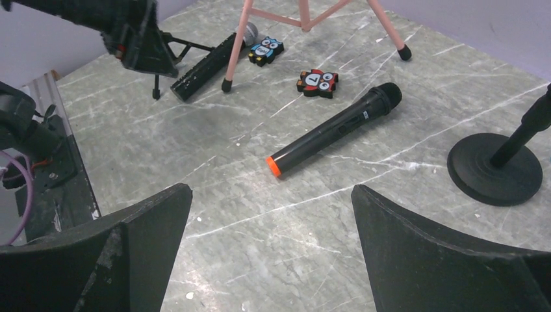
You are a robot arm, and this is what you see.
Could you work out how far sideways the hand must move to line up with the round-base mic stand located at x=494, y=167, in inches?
right 11.6 inches
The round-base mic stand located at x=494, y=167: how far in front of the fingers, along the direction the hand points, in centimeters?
14.9 centimeters
